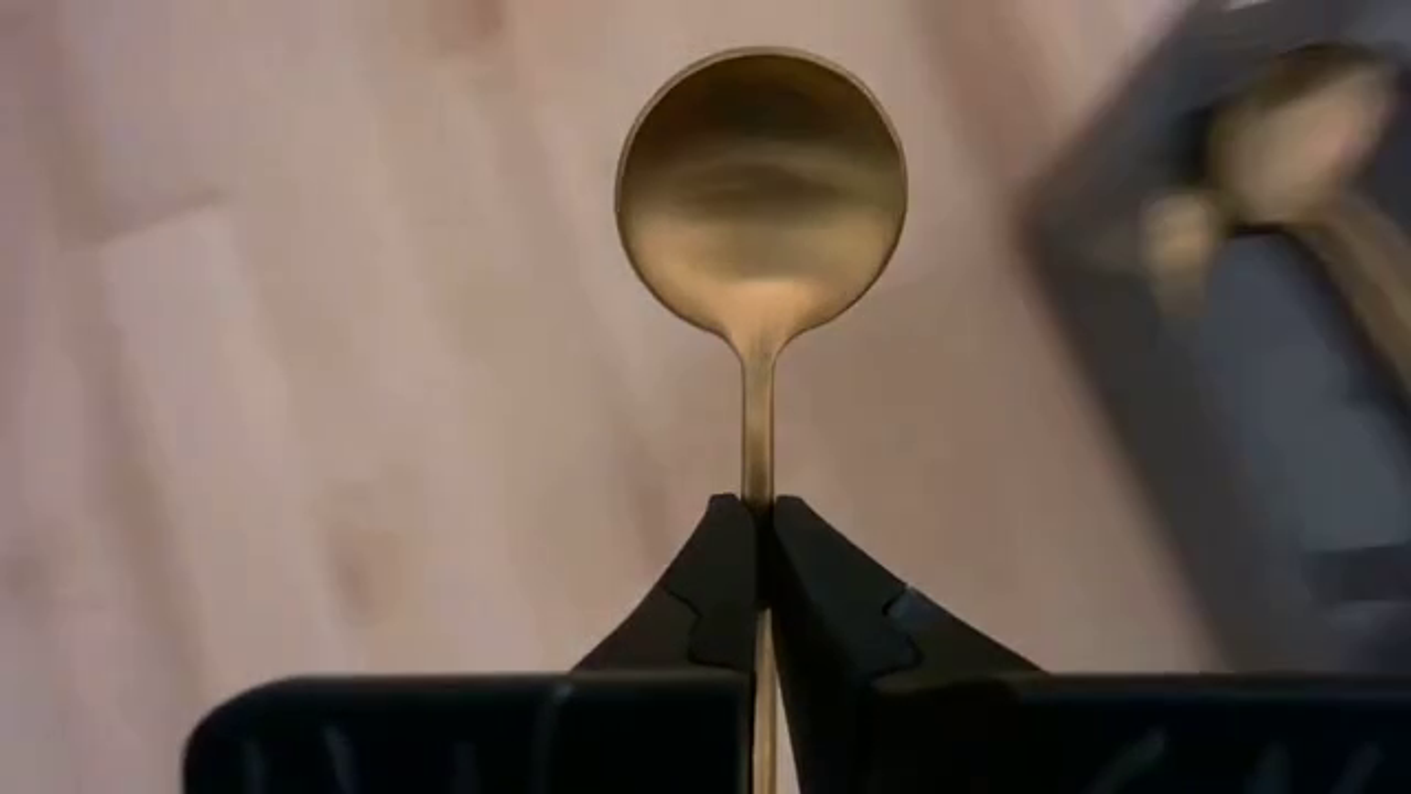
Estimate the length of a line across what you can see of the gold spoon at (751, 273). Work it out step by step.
Physical span ≈ 3.5 cm
Opposite edges: (618, 211), (838, 313)
Apparent span = √((838 - 618)² + (313 - 211)²) = 242 px
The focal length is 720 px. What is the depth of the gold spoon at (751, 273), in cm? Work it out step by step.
Distance = focal length · physical span / apparent span = 720 · 3.5 / 242 = 10.4 cm
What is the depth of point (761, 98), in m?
0.101
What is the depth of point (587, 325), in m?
0.202
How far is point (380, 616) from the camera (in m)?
0.199
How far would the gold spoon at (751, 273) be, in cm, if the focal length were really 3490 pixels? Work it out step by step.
Distance = focal length · physical span / apparent span = 3490 · 3.5 / 242 = 50.5 cm
